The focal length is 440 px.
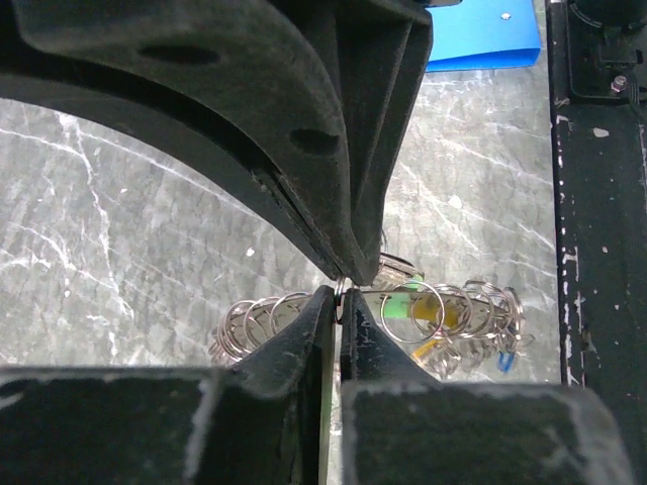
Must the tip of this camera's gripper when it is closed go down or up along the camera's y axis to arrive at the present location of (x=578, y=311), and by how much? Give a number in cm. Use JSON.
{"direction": "down", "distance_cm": 2.8}

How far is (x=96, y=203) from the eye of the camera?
1.247ft

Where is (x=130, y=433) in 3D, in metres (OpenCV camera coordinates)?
(-0.014, 0.014, 0.033)

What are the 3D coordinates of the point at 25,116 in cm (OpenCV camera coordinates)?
(-28.1, -11.9, 43.5)

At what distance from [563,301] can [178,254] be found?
28.3 centimetres

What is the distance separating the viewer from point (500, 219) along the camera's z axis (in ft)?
1.026

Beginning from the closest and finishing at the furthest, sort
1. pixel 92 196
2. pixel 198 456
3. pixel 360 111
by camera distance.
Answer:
pixel 198 456
pixel 360 111
pixel 92 196

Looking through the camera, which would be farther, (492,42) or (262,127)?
(492,42)

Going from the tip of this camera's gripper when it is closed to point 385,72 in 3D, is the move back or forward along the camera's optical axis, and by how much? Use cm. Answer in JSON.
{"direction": "back", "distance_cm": 4.9}

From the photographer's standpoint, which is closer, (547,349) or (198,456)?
(198,456)

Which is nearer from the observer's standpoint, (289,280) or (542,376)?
(542,376)

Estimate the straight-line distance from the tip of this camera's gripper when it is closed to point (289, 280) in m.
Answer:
0.176

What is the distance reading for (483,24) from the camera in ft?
1.203

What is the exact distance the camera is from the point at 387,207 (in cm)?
33.2

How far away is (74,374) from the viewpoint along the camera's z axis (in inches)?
1.43

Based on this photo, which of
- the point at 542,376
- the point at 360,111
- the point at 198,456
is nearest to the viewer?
the point at 198,456

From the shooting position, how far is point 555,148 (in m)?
0.328

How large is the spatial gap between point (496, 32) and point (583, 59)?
76 mm

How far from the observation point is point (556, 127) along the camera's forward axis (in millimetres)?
335

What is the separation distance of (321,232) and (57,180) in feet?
1.223

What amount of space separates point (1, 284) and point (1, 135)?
0.156m

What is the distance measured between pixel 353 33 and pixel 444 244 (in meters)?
0.234

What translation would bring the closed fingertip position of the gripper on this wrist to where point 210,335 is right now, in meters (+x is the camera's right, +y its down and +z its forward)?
(-0.085, 0.048, 0.166)

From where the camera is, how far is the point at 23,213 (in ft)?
1.274

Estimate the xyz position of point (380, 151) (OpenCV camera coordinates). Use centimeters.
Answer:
(1.7, -2.7, 12.7)

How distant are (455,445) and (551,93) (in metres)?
0.391

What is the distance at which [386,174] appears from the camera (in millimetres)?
132
